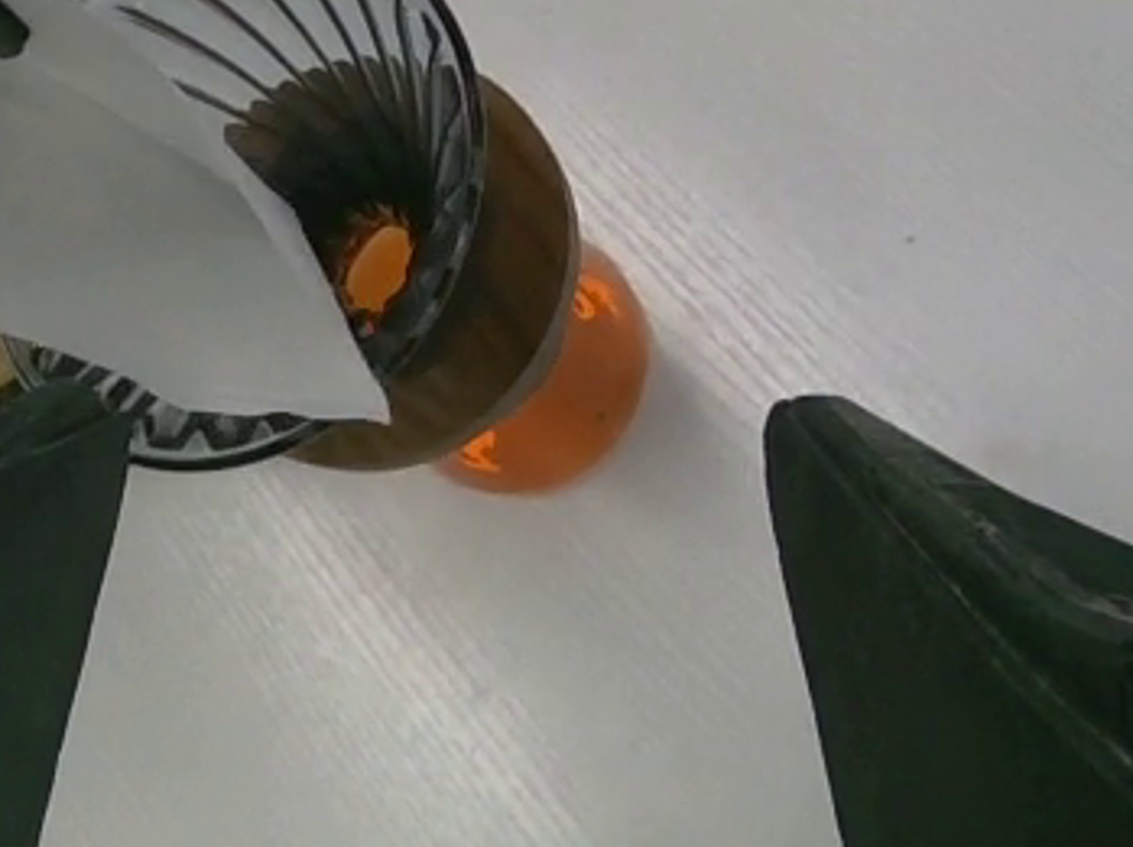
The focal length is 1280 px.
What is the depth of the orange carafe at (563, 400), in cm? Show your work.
Actual size ≈ 7.6 cm
Edge pixels: (503, 493), (634, 292)
Size in pixels = √((634 − 503)² + (493 − 292)²) = 240 px
Distance = focal length × actual size / size in pixels = 1280 × 7.6 / 240 = 40.5 cm
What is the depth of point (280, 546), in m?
0.432
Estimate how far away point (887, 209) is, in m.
0.400
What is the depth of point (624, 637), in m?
0.389
